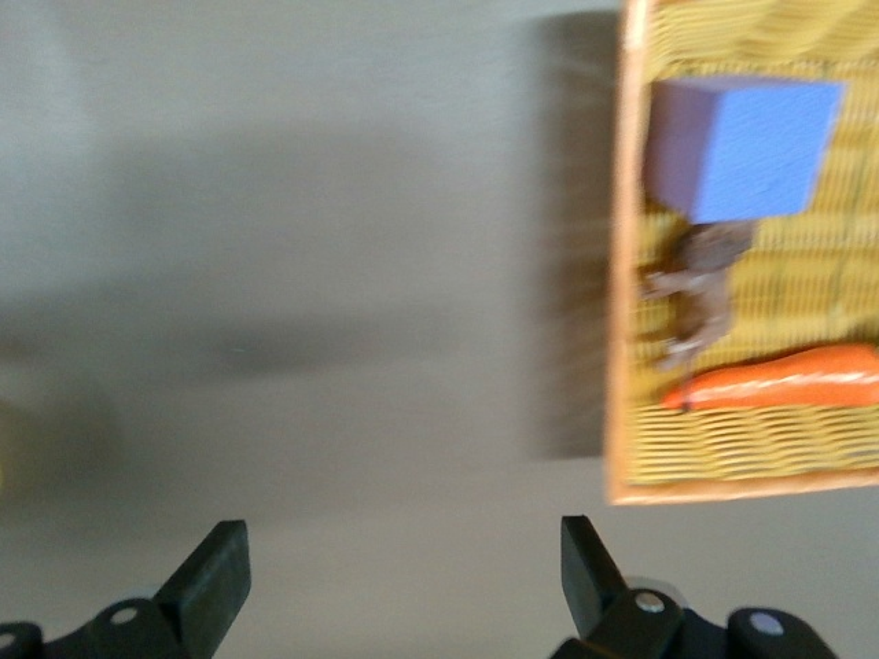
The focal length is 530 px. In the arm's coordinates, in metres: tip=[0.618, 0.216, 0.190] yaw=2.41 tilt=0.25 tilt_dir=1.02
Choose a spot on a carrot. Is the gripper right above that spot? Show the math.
Carrot: pixel (783, 378)
Going straight down, the gripper lands at: (407, 319)
Error right in the picture ~ 0.246 m
Error up in the picture ~ -0.041 m
Picture right, in the arm's axes = (cos(yaw), sin(yaw)) = (cos(2.41), sin(2.41)) = (-0.744, 0.668)
Picture up, in the arm's axes = (-sin(yaw), cos(yaw)) = (-0.668, -0.744)
Move = error right * picture right + error up * picture up = 0.246 * (-0.744, 0.668) + (-0.041) * (-0.668, -0.744) = (-0.156, 0.195) m
Target = tip + move = (0.618, 0.216) + (-0.156, 0.195) = (0.462, 0.411) m
Distance to move = sqrt((-0.156)**2 + 0.195**2) = 0.250 m
Lined up (within 0.02 m)? 0.250 >= 0.02, so no
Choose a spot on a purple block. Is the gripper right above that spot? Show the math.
Purple block: pixel (742, 144)
Going straight down, the gripper lands at: (407, 319)
Error right in the picture ~ 0.159 m
Error up in the picture ~ 0.106 m
Picture right, in the arm's axes = (cos(yaw), sin(yaw)) = (cos(2.41), sin(2.41)) = (-0.744, 0.668)
Picture up, in the arm's axes = (-sin(yaw), cos(yaw)) = (-0.668, -0.744)
Move = error right * picture right + error up * picture up = 0.159 * (-0.744, 0.668) + 0.106 * (-0.668, -0.744) = (-0.189, 0.027) m
Target = tip + move = (0.618, 0.216) + (-0.189, 0.027) = (0.429, 0.243) m
Distance to move = sqrt((-0.189)**2 + 0.027**2) = 0.191 m
Lined up (within 0.02 m)? 0.191 >= 0.02, so no
